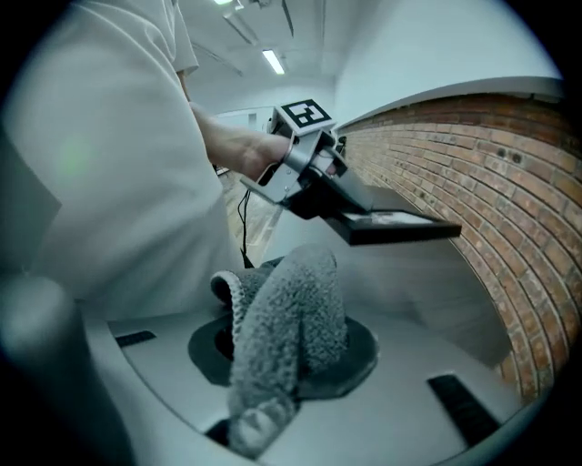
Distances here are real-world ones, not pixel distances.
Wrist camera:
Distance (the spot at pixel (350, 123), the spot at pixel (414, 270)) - 2.90 meters
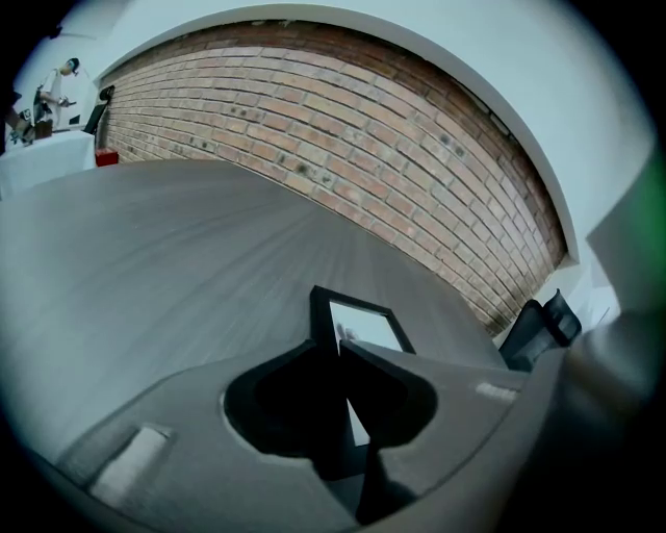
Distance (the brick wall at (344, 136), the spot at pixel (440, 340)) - 0.65 meters
